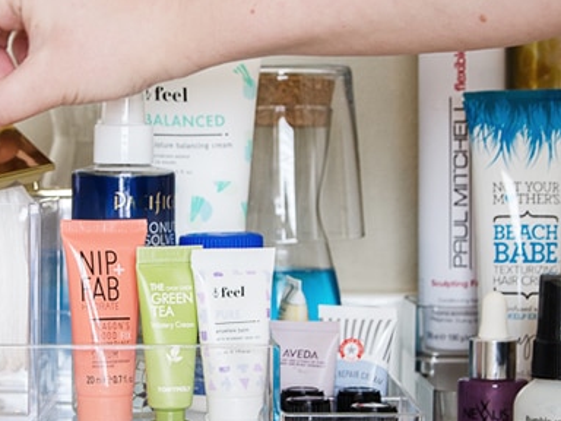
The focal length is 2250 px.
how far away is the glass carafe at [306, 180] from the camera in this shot 1.256 m
